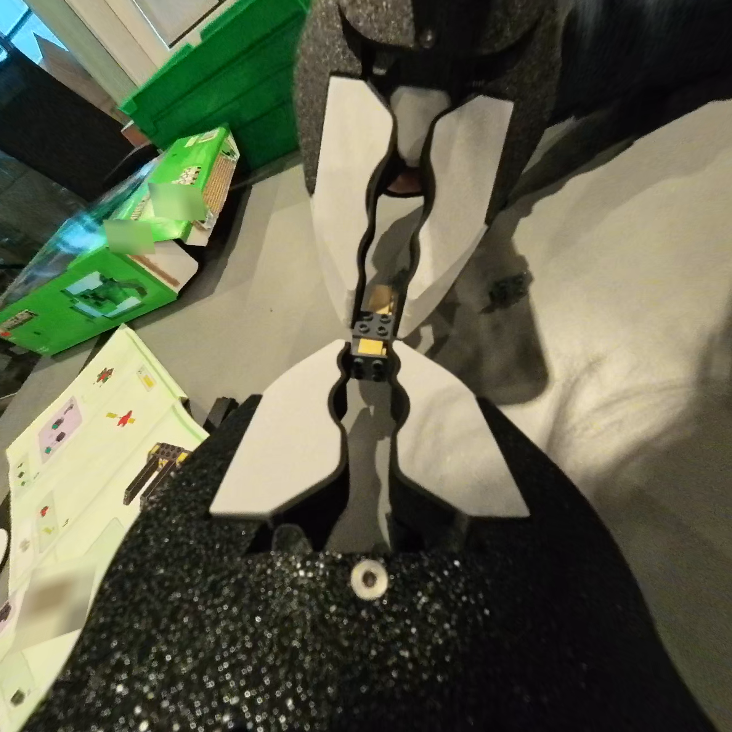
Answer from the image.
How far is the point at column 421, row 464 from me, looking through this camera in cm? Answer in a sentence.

The z-distance from the camera to the point at column 421, row 464 is 7.4 centimeters.

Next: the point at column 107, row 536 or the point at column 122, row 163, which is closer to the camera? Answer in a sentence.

In the comparison between the point at column 107, row 536 and the point at column 122, row 163, the closer to the camera is the point at column 107, row 536.

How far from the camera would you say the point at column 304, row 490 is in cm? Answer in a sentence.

The point at column 304, row 490 sits 6.7 centimeters from the camera.

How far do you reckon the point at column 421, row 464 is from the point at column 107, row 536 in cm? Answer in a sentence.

Taking depth into account, the point at column 421, row 464 and the point at column 107, row 536 are 22.3 centimeters apart.

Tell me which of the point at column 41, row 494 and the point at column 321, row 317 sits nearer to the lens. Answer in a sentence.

When the point at column 41, row 494 and the point at column 321, row 317 are compared by distance to the camera, the closer is the point at column 321, row 317.

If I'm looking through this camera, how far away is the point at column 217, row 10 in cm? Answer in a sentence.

The point at column 217, row 10 is at a depth of 279.4 centimeters.

